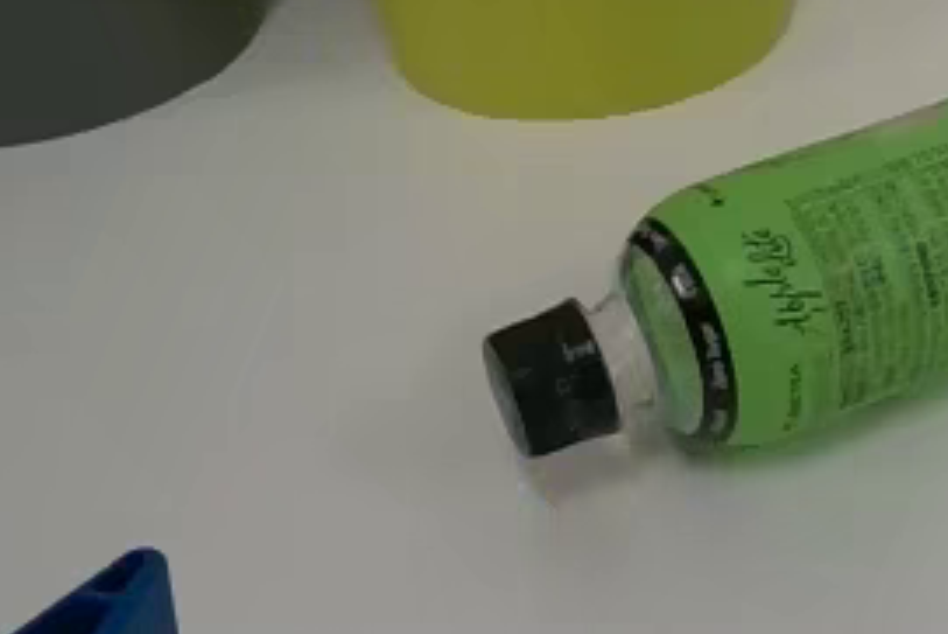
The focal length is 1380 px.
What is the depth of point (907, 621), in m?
0.285
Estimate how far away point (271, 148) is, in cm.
48.5
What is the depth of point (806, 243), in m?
0.306
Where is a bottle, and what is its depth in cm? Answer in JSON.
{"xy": [809, 288], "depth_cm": 30.2}
